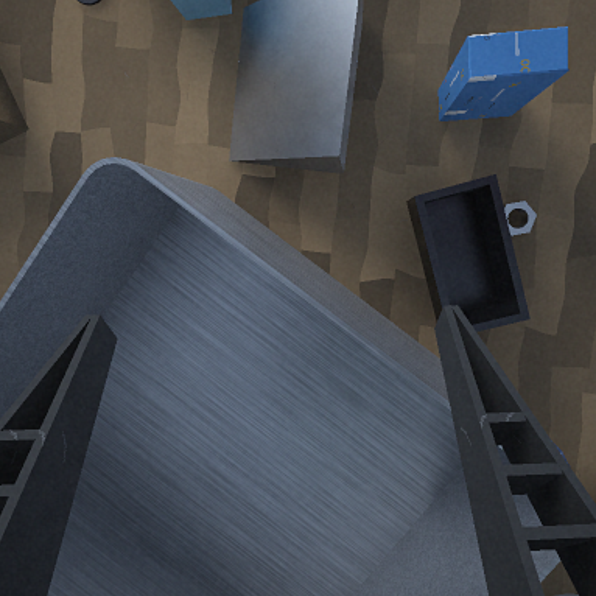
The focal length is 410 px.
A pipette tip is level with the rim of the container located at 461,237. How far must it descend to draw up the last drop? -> 3.3 cm.
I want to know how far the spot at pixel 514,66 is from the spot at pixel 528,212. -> 9.3 cm.
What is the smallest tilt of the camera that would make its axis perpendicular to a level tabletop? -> 12°.
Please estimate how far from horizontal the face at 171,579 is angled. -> 90°.
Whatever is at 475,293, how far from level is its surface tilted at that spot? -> 0°.
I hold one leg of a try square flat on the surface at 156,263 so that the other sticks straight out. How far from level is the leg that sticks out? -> 90°.
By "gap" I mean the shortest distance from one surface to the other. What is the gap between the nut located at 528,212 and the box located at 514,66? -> 5.3 cm.
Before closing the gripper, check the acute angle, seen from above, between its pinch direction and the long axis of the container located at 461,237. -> 76°.
